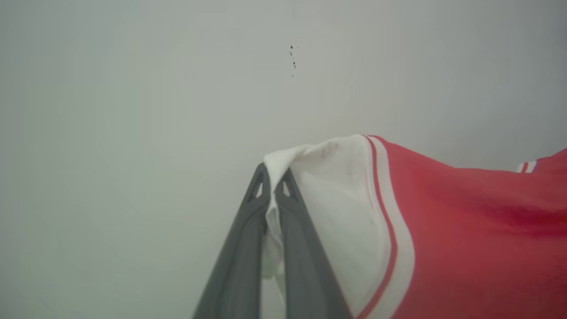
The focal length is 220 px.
Depth of the surface at (127, 13) from the viewer?
Options: 0.308 meters | 0.036 meters | 0.151 meters | 0.074 meters
0.308 meters
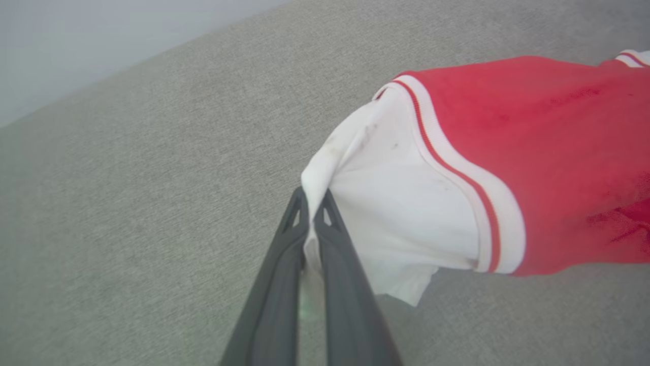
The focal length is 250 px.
Depth of the surface at (116, 239) from the viewer?
Options: 0.179 meters | 0.087 meters
0.179 meters
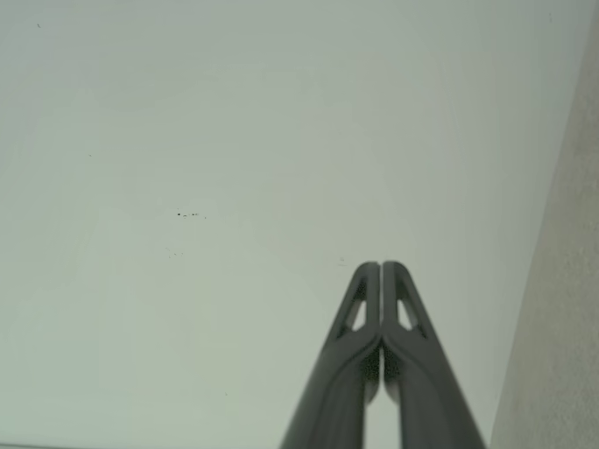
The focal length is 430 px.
Depth of the surface at (150, 156) from the viewer?
Options: 1.299 meters | 0.676 meters
0.676 meters
